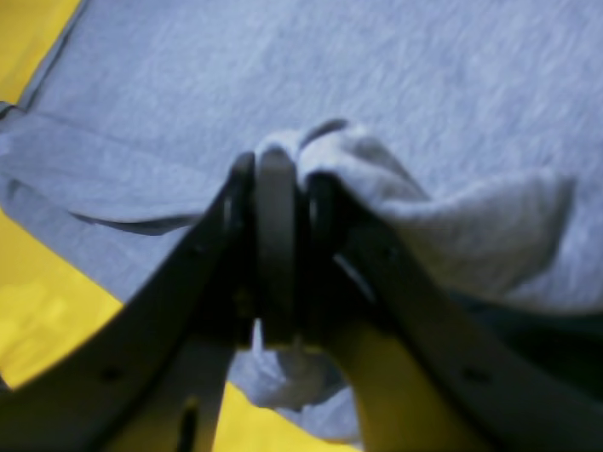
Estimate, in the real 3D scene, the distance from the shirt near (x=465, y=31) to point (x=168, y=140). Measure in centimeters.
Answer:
Roughly 22.1 cm.
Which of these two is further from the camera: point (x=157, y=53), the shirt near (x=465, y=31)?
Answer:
Point (x=157, y=53).
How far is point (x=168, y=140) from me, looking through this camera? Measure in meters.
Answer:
Roughly 0.355 m.
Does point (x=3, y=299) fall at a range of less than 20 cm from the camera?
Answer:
No.
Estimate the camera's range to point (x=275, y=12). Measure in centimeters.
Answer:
Roughly 34.3 cm.
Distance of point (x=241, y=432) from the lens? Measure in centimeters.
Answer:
Roughly 24.3 cm.
